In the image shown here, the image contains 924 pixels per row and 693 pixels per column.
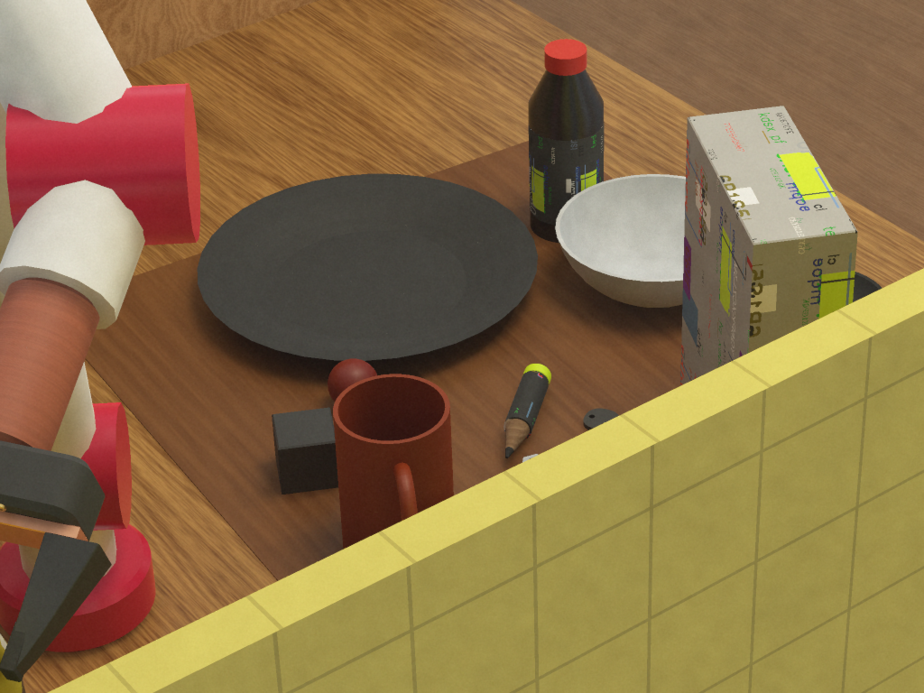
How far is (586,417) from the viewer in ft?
5.348

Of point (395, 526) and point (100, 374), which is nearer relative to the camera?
point (395, 526)

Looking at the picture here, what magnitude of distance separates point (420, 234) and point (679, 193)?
19.1cm

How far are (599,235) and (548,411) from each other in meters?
0.192

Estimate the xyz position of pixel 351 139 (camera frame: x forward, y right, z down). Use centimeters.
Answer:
(194.4, -8.7, -16.2)

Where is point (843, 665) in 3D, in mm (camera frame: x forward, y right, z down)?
(984, 151, 127)

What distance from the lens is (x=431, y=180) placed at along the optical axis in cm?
184.5

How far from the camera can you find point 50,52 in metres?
1.098

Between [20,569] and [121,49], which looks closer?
[20,569]

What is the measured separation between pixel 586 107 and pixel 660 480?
36.32 inches

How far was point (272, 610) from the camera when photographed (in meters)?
0.781

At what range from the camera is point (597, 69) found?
2.023m

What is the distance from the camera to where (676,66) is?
3.901 metres

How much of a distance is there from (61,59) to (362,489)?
1.472 feet

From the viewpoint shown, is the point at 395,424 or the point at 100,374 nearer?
the point at 395,424

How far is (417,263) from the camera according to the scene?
1.785 meters

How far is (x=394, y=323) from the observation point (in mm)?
1724
